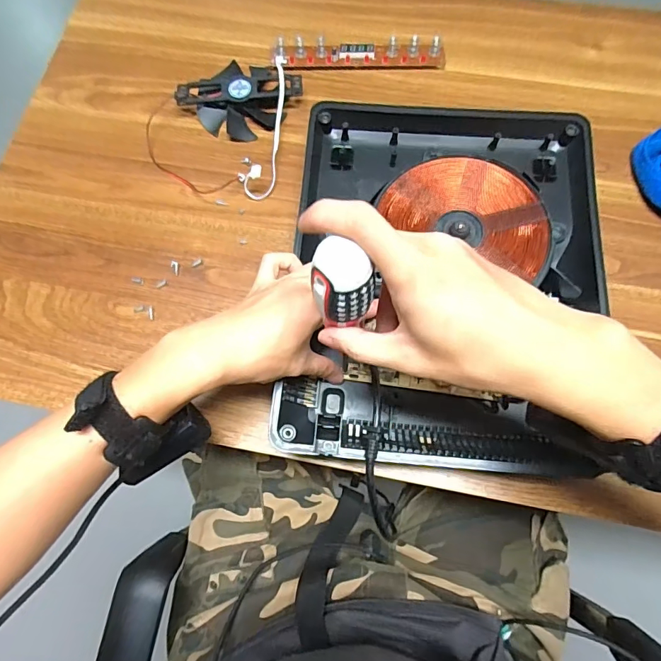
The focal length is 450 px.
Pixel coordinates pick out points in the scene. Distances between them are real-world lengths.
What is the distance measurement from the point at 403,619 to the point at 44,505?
0.392 metres

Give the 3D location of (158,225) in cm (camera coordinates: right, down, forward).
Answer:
(-18.3, -11.2, 47.6)

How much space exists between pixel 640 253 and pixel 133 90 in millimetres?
597

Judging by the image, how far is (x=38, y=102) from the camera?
529 mm

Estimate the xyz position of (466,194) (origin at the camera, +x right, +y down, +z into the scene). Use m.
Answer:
(0.125, -0.125, 0.411)

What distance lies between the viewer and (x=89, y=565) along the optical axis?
1.770 ft

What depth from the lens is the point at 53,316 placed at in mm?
451

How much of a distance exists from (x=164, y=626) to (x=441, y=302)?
21.45 inches

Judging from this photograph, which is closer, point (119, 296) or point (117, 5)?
point (119, 296)

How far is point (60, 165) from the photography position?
50.0cm

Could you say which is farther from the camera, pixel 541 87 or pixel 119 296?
pixel 541 87

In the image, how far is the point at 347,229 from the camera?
0.216 m

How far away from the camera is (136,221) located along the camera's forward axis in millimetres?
477

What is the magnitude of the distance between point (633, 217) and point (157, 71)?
1.879 ft

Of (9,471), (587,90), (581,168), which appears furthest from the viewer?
(587,90)

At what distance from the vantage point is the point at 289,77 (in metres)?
0.508

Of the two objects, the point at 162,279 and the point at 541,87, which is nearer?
the point at 162,279

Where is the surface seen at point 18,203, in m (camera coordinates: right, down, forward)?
(-0.341, -0.139, 0.488)

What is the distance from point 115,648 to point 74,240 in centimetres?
41.0

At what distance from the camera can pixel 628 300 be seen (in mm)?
444

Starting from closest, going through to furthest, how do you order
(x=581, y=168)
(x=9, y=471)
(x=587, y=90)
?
(x=9, y=471), (x=581, y=168), (x=587, y=90)

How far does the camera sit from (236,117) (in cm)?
50.8

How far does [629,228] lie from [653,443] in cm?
34.3
